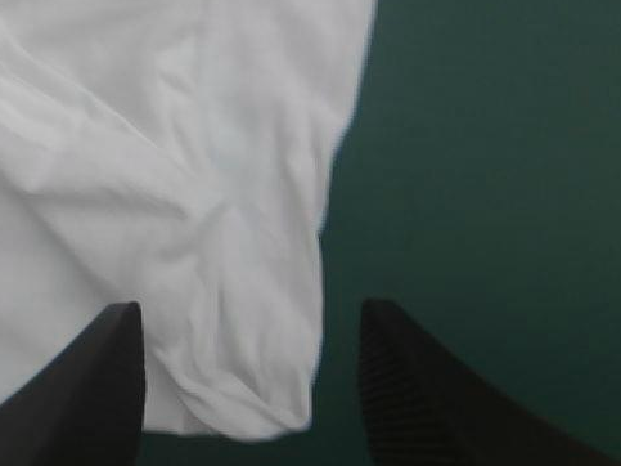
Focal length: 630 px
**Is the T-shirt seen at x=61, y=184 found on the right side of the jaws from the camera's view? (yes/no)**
no

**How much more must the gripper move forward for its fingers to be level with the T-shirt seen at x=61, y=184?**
Counting only the direction the gripper points, the T-shirt seen at x=61, y=184 is ahead of the jaw tips by 14.0 centimeters.

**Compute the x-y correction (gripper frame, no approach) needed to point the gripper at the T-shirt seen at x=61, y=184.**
To line the gripper up with the T-shirt seen at x=61, y=184 in its own frame, it should move 7.4 centimeters to the left and 2.1 centimeters down.

